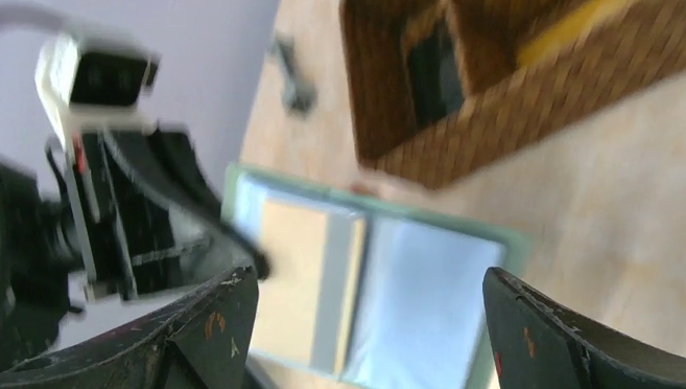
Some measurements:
point (514,335) depth value = 110 mm
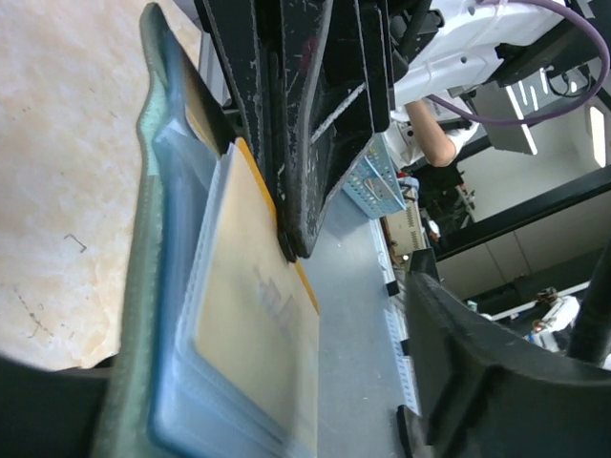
point (345,82) depth value = 165 mm
